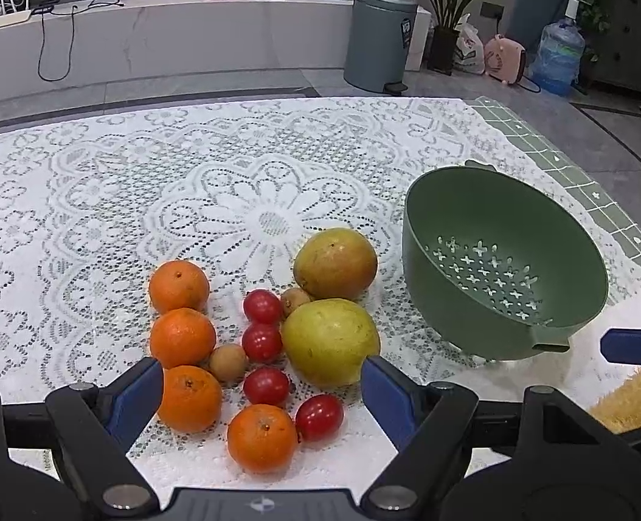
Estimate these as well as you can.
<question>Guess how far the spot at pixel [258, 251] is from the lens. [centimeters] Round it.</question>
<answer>around 42 centimeters</answer>
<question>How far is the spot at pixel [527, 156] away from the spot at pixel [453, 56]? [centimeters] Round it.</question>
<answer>around 170 centimeters</answer>
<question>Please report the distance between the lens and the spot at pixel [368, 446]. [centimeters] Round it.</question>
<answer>around 30 centimeters</answer>
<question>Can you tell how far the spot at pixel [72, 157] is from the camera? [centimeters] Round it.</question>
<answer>around 49 centimeters</answer>
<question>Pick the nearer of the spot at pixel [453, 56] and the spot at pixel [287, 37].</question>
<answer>the spot at pixel [287, 37]</answer>
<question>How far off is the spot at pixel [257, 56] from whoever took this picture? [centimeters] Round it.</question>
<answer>around 170 centimeters</answer>
